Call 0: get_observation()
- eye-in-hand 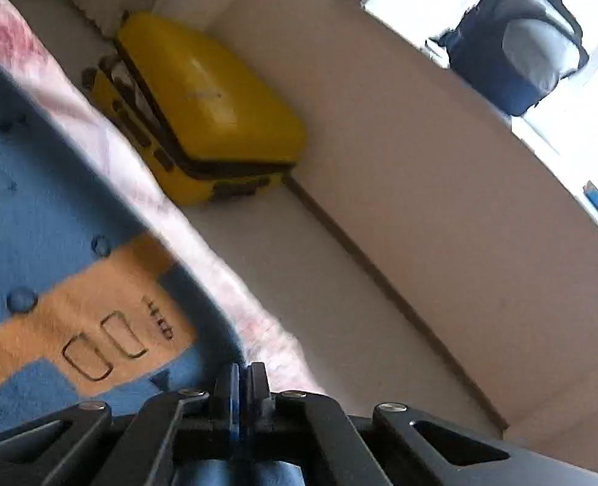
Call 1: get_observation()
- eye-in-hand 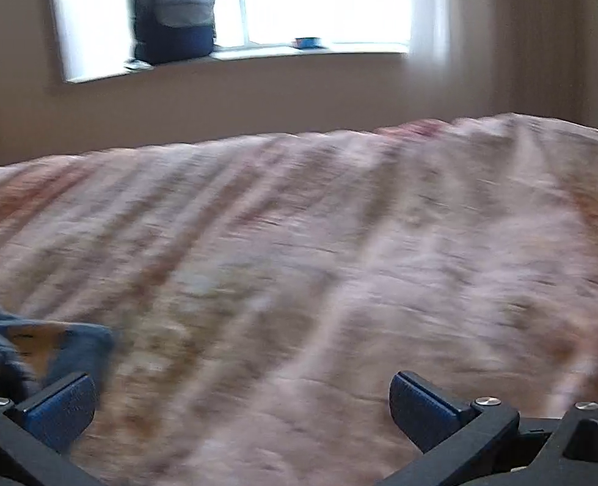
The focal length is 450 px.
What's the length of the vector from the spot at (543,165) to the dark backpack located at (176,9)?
I get 152.8 centimeters.
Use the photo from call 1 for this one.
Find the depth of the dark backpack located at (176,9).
Its depth is about 146.0 centimeters.
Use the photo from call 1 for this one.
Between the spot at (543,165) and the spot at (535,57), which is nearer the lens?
The spot at (543,165) is in front.
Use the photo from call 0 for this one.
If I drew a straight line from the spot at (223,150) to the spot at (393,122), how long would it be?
~49.5 centimeters
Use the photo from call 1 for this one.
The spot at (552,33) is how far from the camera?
Roughly 118.5 centimeters from the viewpoint.
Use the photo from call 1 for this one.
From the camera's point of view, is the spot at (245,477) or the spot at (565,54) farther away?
The spot at (565,54) lies farther out.
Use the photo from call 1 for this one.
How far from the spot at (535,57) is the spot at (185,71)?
It's about 117.9 centimeters.
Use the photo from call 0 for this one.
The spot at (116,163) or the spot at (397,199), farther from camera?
The spot at (397,199) is further.
